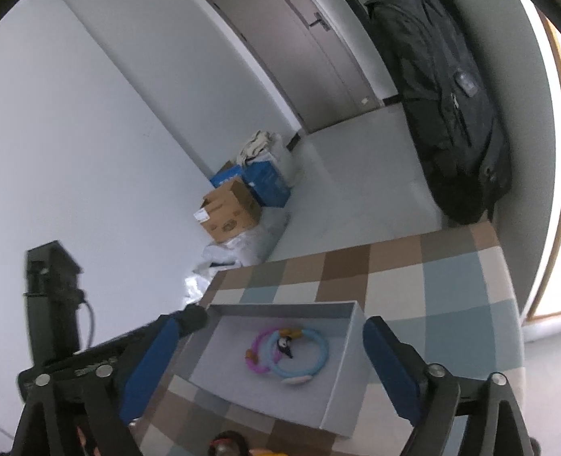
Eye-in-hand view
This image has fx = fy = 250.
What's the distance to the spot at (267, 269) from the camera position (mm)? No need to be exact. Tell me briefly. 379 millimetres from the camera.
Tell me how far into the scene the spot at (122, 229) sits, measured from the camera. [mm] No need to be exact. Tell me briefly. Somewhere near 952 millimetres.
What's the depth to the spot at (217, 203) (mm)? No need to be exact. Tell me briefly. I'd say 1172 millimetres.
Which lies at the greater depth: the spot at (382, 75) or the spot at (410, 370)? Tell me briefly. It would be the spot at (382, 75).
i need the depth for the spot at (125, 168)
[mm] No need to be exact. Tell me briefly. Looks like 999 millimetres.
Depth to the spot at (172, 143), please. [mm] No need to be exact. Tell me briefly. I'd say 1242 millimetres.
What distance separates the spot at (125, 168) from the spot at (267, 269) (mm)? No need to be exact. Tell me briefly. The distance is about 1016 millimetres.
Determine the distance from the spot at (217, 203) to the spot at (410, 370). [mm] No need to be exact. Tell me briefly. About 1172 millimetres apart.
